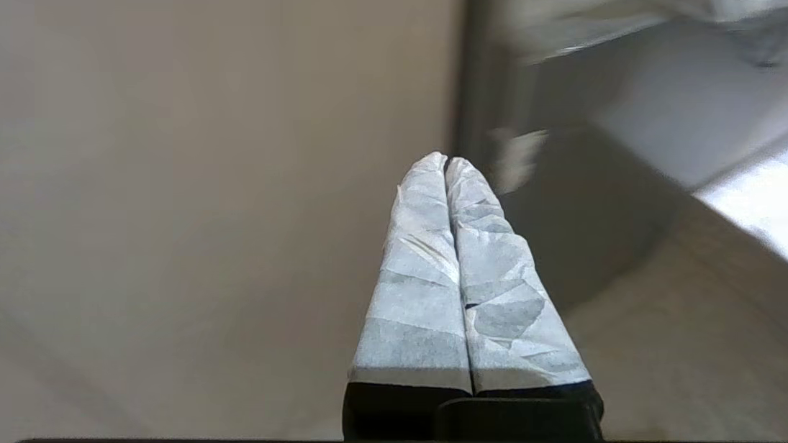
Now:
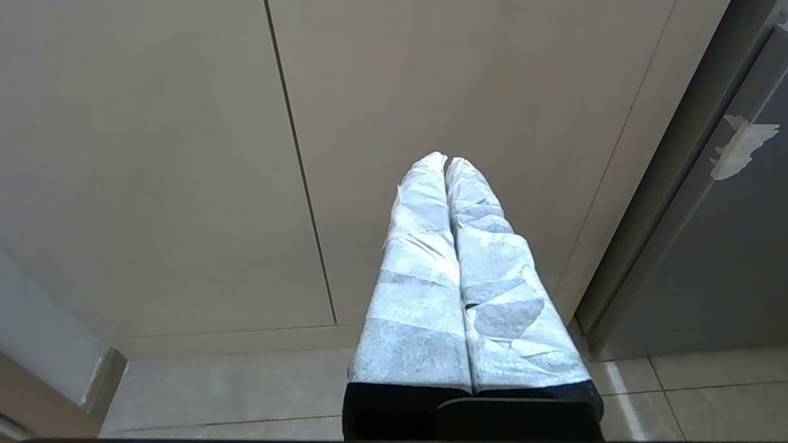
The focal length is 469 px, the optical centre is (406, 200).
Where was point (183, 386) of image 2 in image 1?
out of view
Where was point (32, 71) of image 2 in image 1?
out of view
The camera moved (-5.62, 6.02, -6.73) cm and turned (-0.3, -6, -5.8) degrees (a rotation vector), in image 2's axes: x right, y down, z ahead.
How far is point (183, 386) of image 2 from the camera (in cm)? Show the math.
Match in image 1: out of view, so can't triangulate
Estimated depth ≈ 128.9 cm
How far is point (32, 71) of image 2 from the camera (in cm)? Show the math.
Match in image 1: out of view, so can't triangulate
Estimated depth ≈ 64.6 cm
